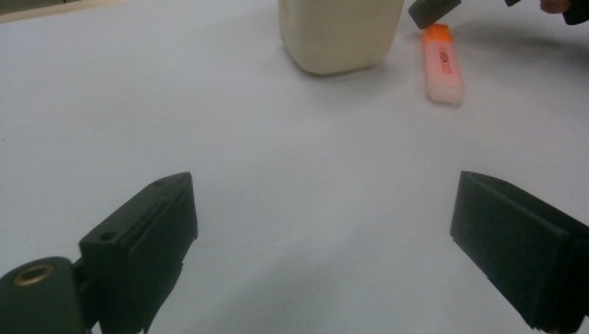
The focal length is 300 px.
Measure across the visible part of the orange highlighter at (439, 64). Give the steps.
Actual size ≈ 2.7 cm
Edge pixels: (426, 66), (458, 63)
Size in the image = sqrt((458 - 426)^2 + (66 - 63)^2) = 32 px
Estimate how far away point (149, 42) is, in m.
0.278
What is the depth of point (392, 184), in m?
0.174
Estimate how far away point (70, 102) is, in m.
0.218
